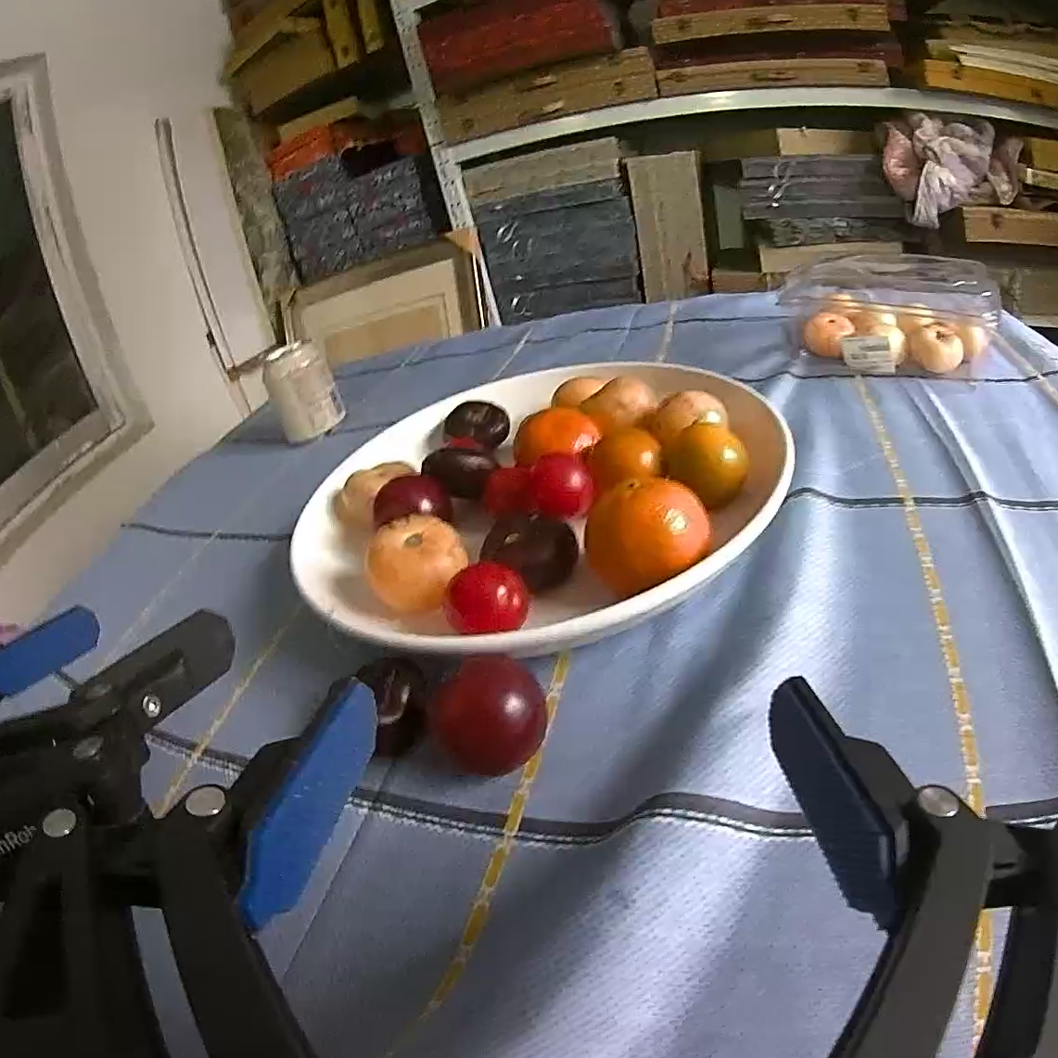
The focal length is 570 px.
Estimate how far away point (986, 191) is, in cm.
82.3
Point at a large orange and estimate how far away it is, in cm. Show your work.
Pixel: (649, 529)
Edges: (588, 559), (700, 501)
Apparent span = sqrt((700 - 588)^2 + (559 - 501)^2) = 126 px
Actual span: about 4.8 cm
Distance = focal length * actual span / apparent span = 570 * 4.8 / 126 = 21.7 cm
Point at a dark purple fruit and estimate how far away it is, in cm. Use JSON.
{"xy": [541, 546], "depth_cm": 23.8}
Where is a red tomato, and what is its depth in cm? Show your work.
Pixel: (484, 596)
Edges: (445, 600), (529, 594)
Apparent span = sqrt((529 - 445)^2 + (600 - 594)^2) = 84 px
Actual span: about 3.2 cm
Distance = focal length * actual span / apparent span = 570 * 3.2 / 84 = 21.7 cm
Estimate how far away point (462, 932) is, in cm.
13.9
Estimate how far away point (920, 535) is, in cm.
23.0
